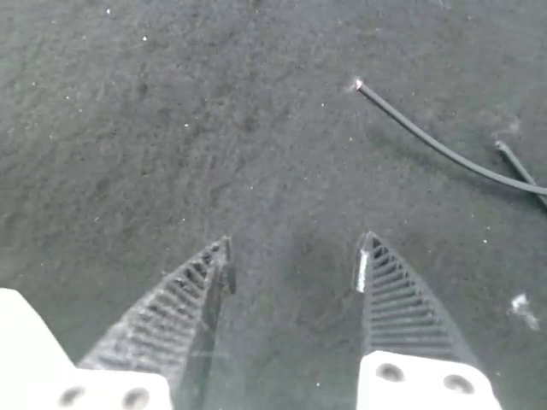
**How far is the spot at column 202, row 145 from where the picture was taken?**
about 165 millimetres

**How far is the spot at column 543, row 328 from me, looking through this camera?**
about 145 millimetres

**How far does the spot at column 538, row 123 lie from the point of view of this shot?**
about 160 millimetres

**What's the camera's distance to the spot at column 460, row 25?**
about 170 millimetres

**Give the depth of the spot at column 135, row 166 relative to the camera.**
about 164 millimetres

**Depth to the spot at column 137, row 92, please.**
about 170 millimetres

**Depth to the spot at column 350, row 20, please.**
about 173 millimetres

